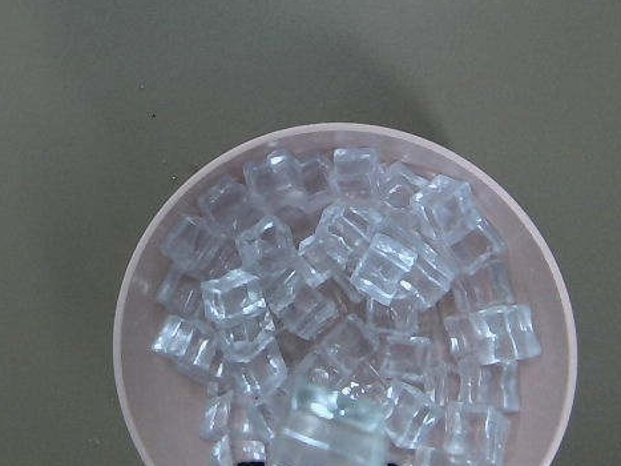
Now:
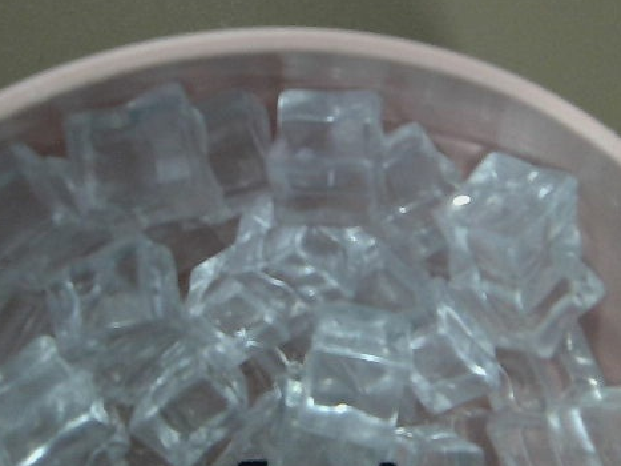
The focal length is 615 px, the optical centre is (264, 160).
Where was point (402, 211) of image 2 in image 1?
[395, 201]
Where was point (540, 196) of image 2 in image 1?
[453, 188]
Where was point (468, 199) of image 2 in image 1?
[422, 192]
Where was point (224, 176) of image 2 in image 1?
[309, 189]
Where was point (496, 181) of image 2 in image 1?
[433, 182]
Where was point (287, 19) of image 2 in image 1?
[344, 118]
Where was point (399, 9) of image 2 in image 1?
[405, 107]
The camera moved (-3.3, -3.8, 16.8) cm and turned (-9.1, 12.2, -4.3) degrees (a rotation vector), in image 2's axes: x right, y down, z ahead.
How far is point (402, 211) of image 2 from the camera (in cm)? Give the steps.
Match in image 1: (395, 201)
Lens distortion: small
Corrected for the turn = (395, 201) rotated by (9.1, -12.2, 4.3) degrees = (262, 108)
Shift in x = 262 − 402 = -140 px
Pixels from centre = 262 − 264 = -2 px
Depth = (focal length × move right − pixels from centre × move ahead) ÷ shift = (615 × (-3.3) − (-2) × 16.8) ÷ (-140) = (-2029.5 − (-33.6)) ÷ (-140) = -1995.9 ÷ (-140) = 14.3 cm
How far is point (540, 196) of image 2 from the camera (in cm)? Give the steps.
Match in image 1: (453, 188)
Lens distortion: small
Corrected for the turn = (453, 188) rotated by (9.1, -12.2, 4.3) degrees = (318, 99)
Shift in x = 318 − 540 = -222 px
Pixels from centre = 318 − 264 = 54 px
Depth = (focal length × move right − pixels from centre × move ahead) ÷ shift = (615 × (-3.3) − 54 × 16.8) ÷ (-222) = (-2029.5 − 907.2) ÷ (-222) = -2936.7 ÷ (-222) = 13.2 cm
